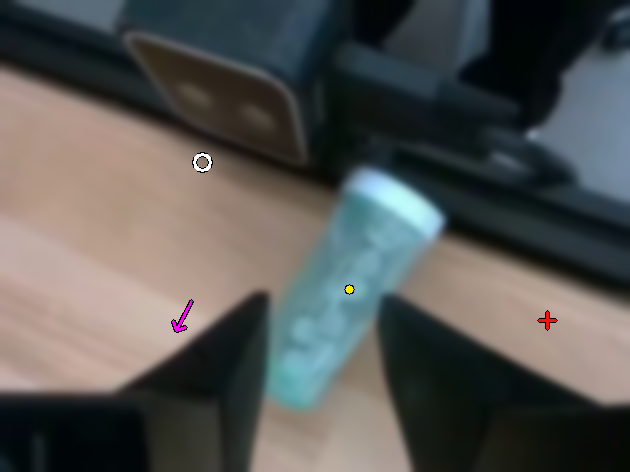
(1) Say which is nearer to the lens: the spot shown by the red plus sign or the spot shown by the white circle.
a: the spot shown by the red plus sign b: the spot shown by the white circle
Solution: a
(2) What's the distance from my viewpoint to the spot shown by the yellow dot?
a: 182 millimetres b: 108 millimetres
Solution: b
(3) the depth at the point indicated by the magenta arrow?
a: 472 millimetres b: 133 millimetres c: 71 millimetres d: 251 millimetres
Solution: b
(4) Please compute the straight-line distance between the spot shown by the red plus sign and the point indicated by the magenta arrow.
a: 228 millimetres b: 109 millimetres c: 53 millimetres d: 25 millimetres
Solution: b
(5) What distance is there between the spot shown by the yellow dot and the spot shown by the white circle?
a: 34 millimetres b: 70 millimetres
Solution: b
